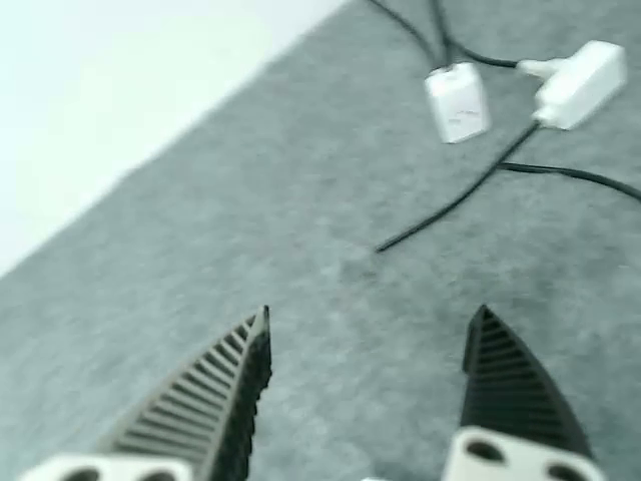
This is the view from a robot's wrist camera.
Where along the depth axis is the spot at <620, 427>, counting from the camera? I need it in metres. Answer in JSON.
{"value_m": 0.210}

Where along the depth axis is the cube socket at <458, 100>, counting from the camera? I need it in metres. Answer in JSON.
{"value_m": 0.288}

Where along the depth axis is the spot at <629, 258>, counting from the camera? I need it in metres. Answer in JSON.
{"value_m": 0.242}

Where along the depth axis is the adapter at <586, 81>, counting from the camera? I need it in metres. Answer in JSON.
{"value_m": 0.271}

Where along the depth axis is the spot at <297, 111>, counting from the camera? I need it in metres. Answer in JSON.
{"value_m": 0.406}

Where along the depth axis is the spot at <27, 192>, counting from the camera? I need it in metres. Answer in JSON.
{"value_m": 0.437}

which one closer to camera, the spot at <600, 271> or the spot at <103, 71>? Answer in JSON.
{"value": "spot at <600, 271>"}

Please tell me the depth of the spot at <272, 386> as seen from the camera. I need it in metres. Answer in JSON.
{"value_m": 0.292}

